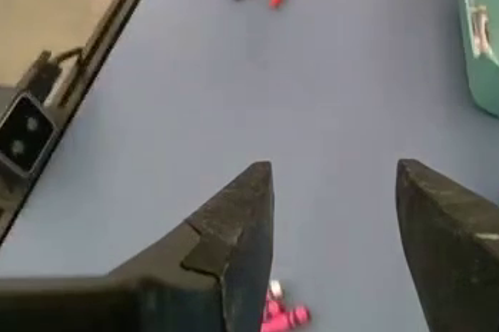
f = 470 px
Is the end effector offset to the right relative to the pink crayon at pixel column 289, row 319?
Yes
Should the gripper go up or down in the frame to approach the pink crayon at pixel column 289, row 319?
Down
